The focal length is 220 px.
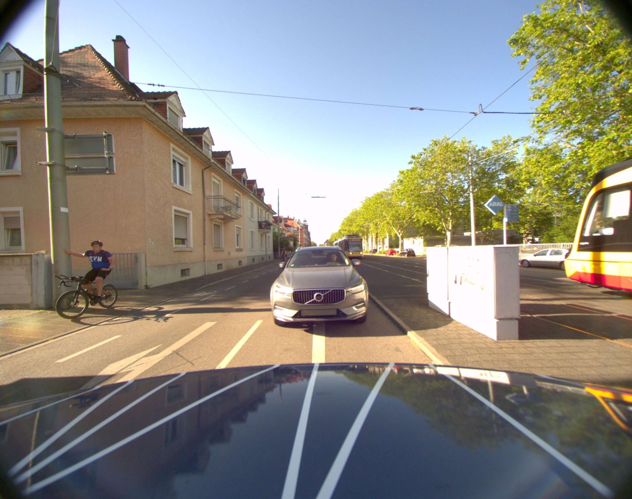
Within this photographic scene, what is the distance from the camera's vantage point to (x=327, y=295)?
380cm

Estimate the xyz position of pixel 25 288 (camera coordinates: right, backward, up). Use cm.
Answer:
(-762, -580, -97)

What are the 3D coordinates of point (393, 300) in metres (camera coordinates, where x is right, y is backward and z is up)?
(2.25, -6.55, -1.44)

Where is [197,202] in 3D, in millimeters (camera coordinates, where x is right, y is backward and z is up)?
(-7173, -13300, 2992)

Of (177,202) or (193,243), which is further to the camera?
(193,243)

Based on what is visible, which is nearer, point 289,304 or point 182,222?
point 289,304

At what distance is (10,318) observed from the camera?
5.55 m

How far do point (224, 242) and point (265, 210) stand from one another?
14.4 meters

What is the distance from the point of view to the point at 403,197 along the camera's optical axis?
28.0m

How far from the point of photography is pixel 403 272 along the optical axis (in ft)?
44.8

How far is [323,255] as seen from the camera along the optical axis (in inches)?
230

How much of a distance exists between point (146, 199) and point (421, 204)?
33289mm

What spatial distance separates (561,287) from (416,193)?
87.2 ft

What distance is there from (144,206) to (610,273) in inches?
592

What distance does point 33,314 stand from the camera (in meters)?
5.79

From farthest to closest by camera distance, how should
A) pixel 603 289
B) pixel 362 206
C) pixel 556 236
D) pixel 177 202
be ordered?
pixel 362 206 → pixel 556 236 → pixel 177 202 → pixel 603 289

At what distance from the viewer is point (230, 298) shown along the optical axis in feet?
26.9

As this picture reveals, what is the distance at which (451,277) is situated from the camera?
14.0ft

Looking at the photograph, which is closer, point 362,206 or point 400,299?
point 400,299

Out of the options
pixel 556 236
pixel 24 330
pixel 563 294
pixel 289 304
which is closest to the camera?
pixel 289 304

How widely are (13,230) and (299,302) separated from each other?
45.6 feet

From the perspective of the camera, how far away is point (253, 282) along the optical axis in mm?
12166

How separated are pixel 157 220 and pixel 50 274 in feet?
15.5
